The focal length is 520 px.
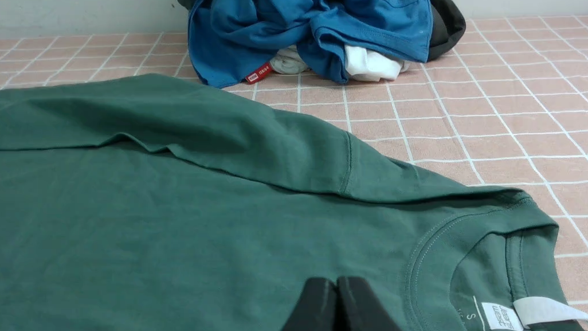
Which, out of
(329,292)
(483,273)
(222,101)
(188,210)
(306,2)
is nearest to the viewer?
(329,292)

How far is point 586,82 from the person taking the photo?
54.7cm

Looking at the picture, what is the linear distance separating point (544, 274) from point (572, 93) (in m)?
0.286

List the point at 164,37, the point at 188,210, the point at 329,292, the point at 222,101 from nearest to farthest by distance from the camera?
1. the point at 329,292
2. the point at 188,210
3. the point at 222,101
4. the point at 164,37

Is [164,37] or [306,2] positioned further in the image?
[164,37]

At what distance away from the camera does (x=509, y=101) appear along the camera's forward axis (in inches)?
20.60

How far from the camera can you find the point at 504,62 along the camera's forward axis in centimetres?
60.7

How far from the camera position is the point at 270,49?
0.570 metres

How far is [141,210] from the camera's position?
403mm

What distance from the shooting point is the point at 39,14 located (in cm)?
77.0

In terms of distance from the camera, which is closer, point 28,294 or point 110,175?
point 28,294

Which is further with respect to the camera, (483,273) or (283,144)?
(283,144)

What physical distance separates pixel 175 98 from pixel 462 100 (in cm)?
28.8

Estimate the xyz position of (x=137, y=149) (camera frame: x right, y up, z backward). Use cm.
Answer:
(-14.2, 1.4, -48.3)

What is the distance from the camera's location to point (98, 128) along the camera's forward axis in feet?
1.642

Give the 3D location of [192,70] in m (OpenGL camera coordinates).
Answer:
(-0.119, 0.113, -0.627)

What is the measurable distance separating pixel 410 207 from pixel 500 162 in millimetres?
104

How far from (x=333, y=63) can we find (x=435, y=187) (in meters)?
0.230

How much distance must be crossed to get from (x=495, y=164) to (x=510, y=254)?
114 mm

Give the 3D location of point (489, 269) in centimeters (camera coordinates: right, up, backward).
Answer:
(12.5, -6.7, -32.5)

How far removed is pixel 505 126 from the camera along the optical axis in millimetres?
480

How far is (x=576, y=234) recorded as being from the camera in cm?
35.0

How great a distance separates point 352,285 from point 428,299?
0.721 feet
